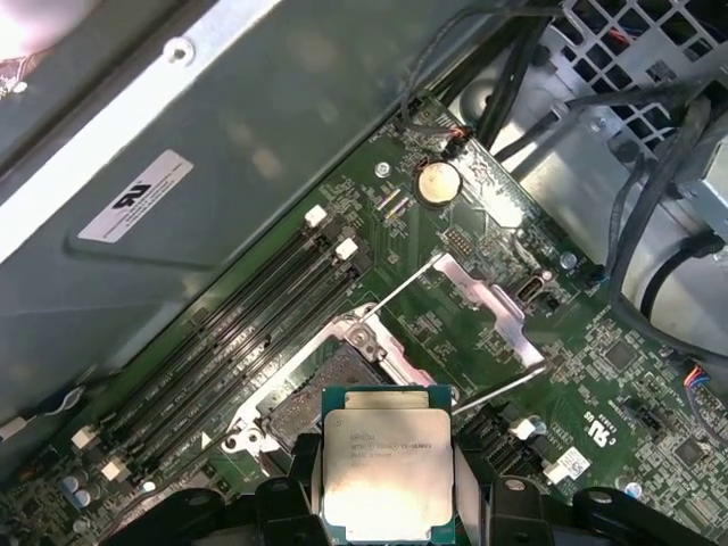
The real-world distance between the cpu cover at [484, 298] and the surface at [704, 212] is approximately 0.095 metres.
Of the surface at [84, 231] and the cpu cover at [484, 298], the one in front from the camera's view is the surface at [84, 231].
The surface at [305, 283] sits 0.218 metres from the camera.
The distance from the camera to the green motherboard at [592, 388] is 0.220 metres.
